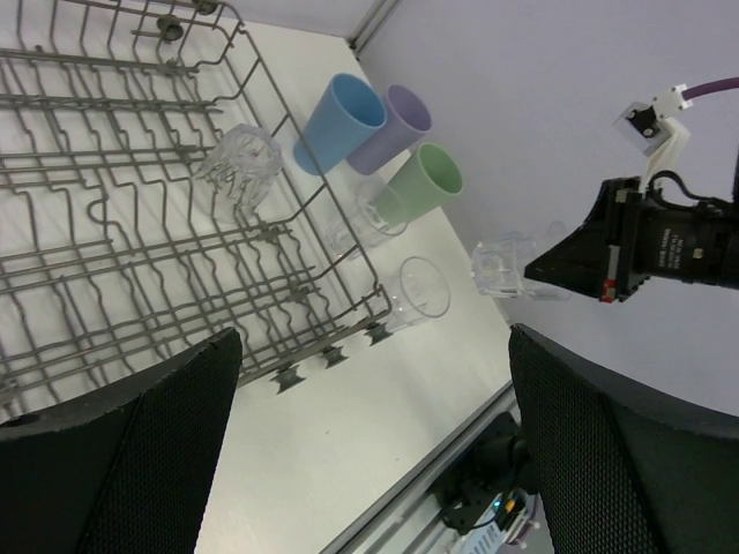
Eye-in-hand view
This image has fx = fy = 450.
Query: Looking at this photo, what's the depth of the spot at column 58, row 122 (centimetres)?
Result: I'd say 45.5 centimetres.
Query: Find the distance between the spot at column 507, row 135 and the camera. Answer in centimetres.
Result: It's roughly 78.8 centimetres from the lens.
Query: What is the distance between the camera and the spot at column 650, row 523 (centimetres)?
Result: The spot at column 650, row 523 sits about 7.0 centimetres away.
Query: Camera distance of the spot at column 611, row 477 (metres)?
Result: Maybe 0.082 metres.
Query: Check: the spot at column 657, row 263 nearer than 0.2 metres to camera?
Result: no
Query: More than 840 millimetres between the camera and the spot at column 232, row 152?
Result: no
